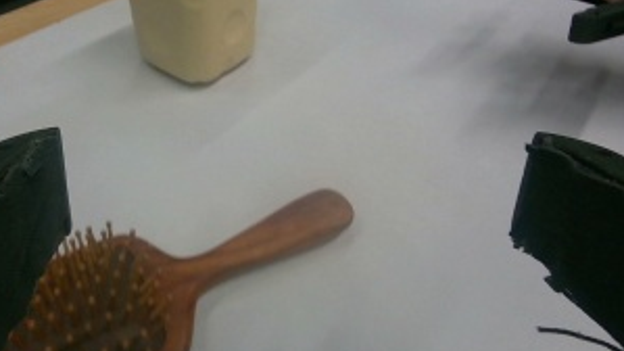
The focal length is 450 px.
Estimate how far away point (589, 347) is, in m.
0.224
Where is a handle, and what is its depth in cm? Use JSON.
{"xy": [314, 218], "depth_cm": 25.7}
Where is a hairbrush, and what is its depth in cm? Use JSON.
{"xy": [105, 329], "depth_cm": 20.2}
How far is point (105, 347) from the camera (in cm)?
19.7
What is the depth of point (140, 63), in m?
0.402
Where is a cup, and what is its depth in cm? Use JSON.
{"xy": [195, 17], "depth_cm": 32.7}
